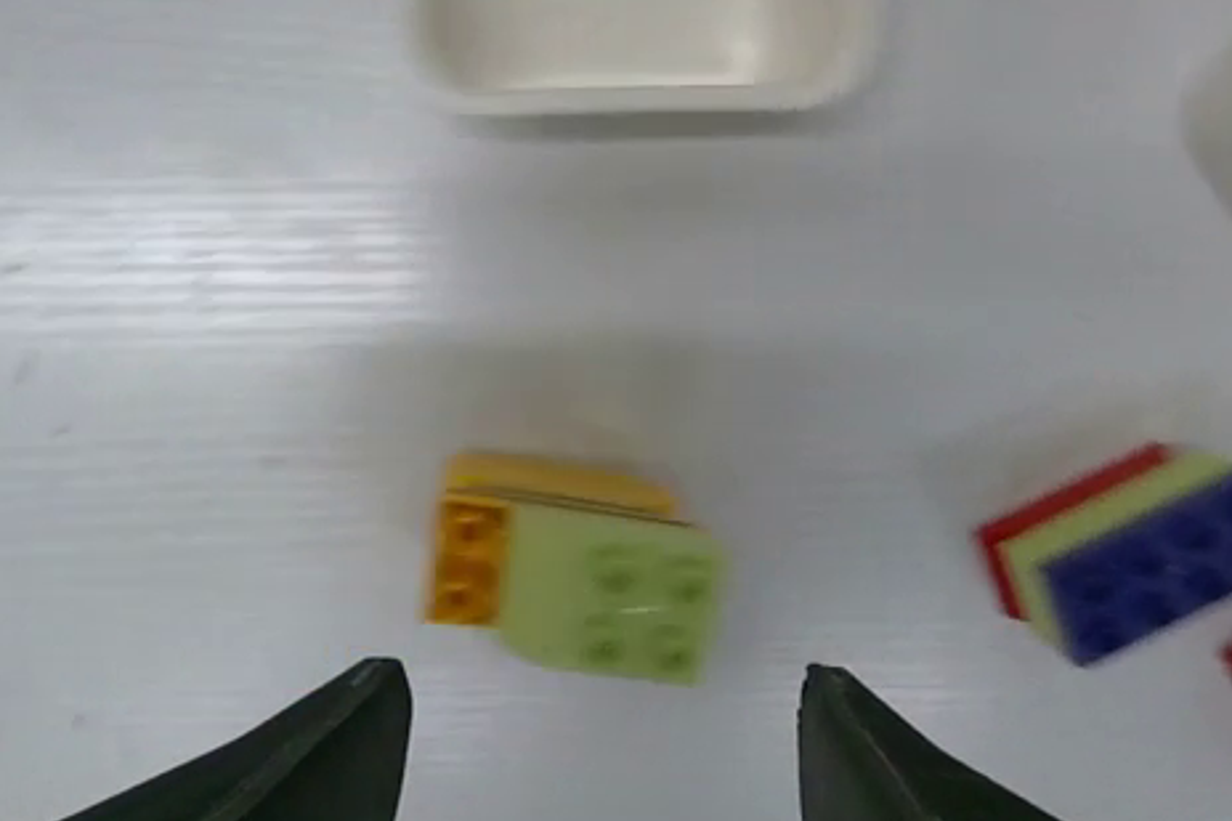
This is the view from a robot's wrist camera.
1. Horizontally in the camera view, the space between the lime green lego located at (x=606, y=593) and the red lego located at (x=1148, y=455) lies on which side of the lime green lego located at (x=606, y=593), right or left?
right
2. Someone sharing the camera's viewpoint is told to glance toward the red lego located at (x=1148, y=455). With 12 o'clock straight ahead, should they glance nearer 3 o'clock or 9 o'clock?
3 o'clock
